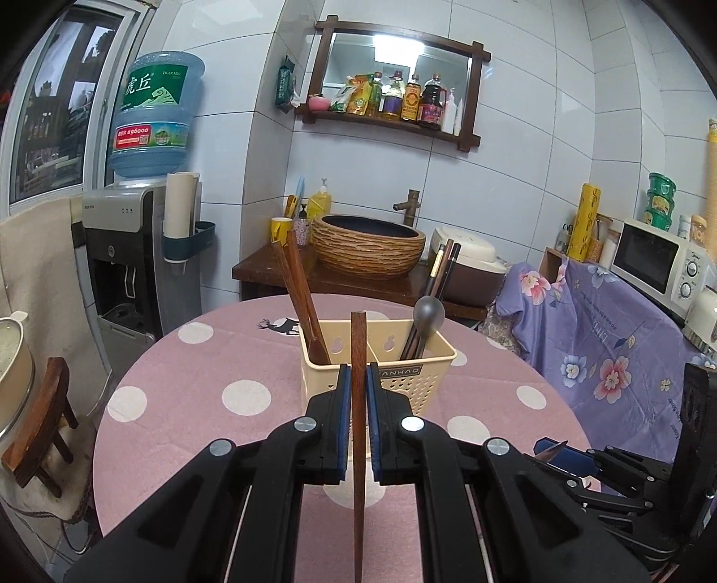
camera proximity the surface at (199, 123) vs the wooden stick near (357, 431)	The wooden stick near (357, 431)
range the surface at (166, 123) to the wooden stick near (357, 431)	82.5 cm
foreground pick, the surface at (201, 448) vs the surface at (463, 162)	The surface at (201, 448)
the surface at (368, 535) vs the surface at (192, 245) closest	The surface at (368, 535)
